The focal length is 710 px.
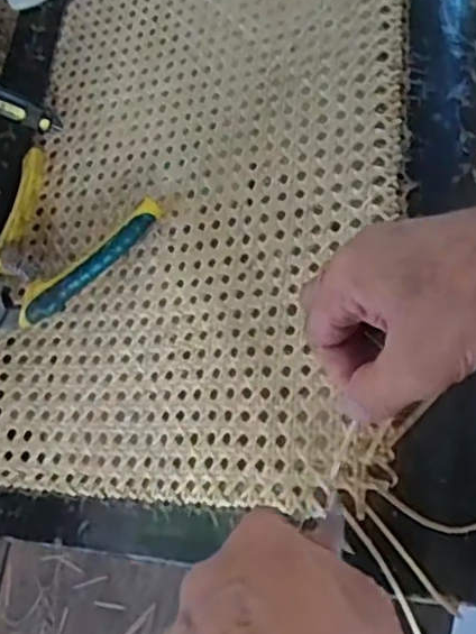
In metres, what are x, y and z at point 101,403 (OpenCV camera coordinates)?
(-0.089, 0.056, 0.479)

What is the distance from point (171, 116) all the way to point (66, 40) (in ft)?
0.51

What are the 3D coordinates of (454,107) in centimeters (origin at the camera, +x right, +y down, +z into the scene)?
(13.5, -13.0, 42.8)

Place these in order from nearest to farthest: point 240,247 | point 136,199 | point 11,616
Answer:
1. point 240,247
2. point 136,199
3. point 11,616

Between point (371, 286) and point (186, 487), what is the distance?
0.19m

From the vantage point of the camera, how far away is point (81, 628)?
1178 millimetres

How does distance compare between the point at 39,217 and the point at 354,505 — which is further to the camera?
the point at 39,217

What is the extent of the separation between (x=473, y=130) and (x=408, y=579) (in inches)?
10.22

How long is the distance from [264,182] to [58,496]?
24.3cm

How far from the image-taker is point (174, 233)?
481 mm

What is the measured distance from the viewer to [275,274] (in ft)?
1.41

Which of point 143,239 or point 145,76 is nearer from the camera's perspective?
point 143,239

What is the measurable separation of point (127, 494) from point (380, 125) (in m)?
0.28

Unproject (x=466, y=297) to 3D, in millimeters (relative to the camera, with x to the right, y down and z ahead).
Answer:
(90, -8, 278)

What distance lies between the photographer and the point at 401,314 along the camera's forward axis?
0.978 feet

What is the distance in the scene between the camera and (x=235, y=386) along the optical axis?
0.42 m

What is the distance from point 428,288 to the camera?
288mm

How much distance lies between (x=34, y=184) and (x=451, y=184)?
0.32m

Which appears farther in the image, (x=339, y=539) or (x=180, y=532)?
(x=180, y=532)

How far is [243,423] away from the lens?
1.356ft

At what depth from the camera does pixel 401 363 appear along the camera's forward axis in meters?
0.30

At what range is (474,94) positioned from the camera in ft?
1.42

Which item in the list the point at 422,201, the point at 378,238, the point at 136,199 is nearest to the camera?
the point at 378,238
